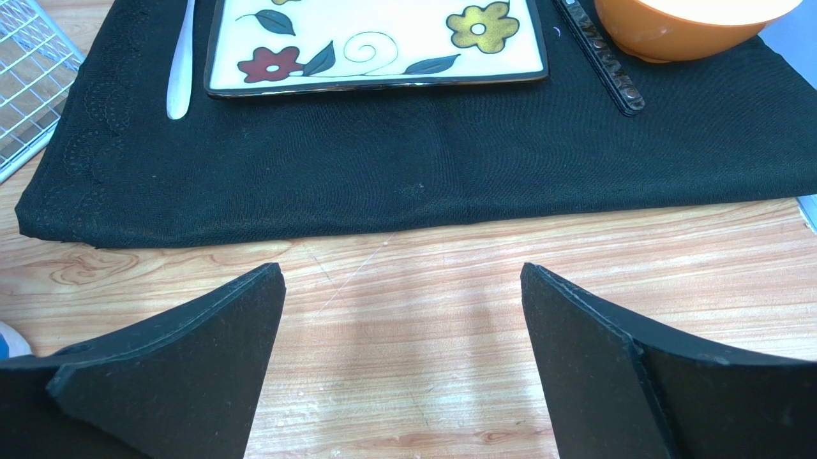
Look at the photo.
Is the flowered plate at pixel (374, 48) on the gripper's line, within 4 centimetres? -> yes
Forward gap along the tool axis between gripper tips and the flowered plate at pixel (374, 48)? -> about 18.2 centimetres
What is the distance between the camera and the knife at pixel (600, 57)? -> about 26.9 centimetres
How far ahead, along the approach direction, is the fork at pixel (180, 67) from the gripper fingers? -> about 17.0 centimetres
What forward distance along the gripper's axis separates the fingertips from the black cloth at pixel (431, 172)? -> about 9.0 centimetres
Could you tell me how far to the left or right the knife at pixel (600, 57) is from the fingers? -> right: 13.0 centimetres
What is the lateral distance, with direction, from the gripper tips to the black cloth at pixel (431, 172)? -> right: 1.6 centimetres
